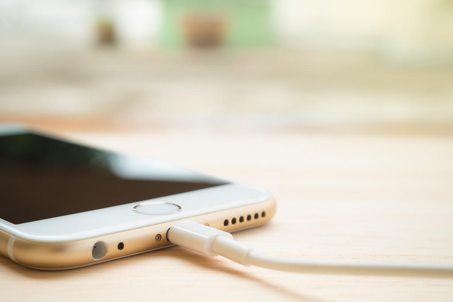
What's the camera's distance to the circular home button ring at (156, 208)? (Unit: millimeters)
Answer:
155 millimeters
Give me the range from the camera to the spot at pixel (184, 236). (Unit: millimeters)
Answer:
149 millimeters
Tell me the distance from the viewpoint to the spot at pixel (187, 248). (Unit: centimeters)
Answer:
14.9 centimeters
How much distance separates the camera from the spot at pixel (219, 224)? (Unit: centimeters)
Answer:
15.5 centimeters
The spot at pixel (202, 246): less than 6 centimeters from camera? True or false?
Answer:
false
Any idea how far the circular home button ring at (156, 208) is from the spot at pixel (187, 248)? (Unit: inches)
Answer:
0.5 inches
